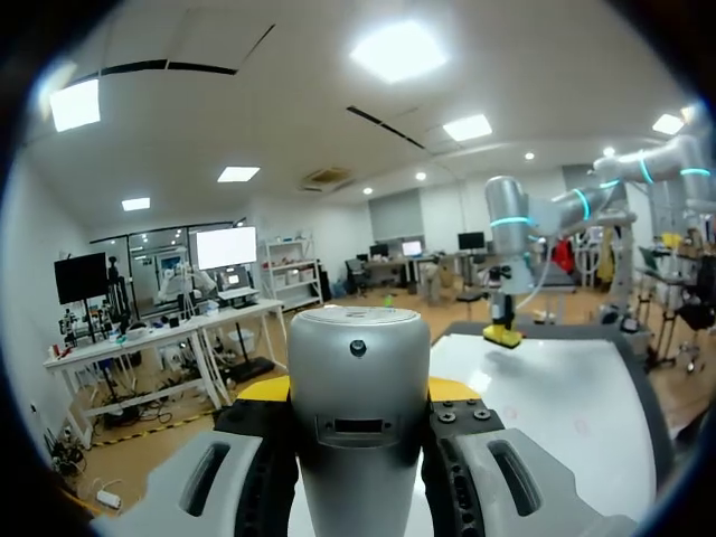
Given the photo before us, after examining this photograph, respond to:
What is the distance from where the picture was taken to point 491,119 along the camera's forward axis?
225.8 centimetres

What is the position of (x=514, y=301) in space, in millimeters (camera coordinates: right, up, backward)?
(389, -64, -524)

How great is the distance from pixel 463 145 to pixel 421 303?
283.8cm

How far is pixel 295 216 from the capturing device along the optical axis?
199.85 inches

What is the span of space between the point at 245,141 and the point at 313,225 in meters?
3.07

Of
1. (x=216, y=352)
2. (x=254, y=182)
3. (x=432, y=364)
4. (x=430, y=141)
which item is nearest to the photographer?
(x=432, y=364)

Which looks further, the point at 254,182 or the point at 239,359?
the point at 254,182

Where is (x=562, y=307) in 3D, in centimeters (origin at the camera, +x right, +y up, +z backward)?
(134.1, -20.4, -117.7)

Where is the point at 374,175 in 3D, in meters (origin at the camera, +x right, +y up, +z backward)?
(0.215, 2.062, -4.491)

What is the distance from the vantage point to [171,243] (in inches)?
157.47

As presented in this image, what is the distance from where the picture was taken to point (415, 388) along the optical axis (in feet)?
0.24

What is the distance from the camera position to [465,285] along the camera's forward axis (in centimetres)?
469.7

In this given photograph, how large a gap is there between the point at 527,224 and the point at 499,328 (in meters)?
0.27

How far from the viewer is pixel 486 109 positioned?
2041 mm

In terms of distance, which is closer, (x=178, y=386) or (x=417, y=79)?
(x=178, y=386)

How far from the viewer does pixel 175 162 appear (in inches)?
83.91

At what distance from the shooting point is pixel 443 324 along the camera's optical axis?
2.95 meters

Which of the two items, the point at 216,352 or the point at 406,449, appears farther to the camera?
the point at 216,352

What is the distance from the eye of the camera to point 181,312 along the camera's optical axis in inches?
85.03

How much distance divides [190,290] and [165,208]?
285.9 centimetres

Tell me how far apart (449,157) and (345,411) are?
4.34m

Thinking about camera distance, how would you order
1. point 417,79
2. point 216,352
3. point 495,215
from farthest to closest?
point 216,352, point 417,79, point 495,215

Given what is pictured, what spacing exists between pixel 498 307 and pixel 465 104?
268.7 cm
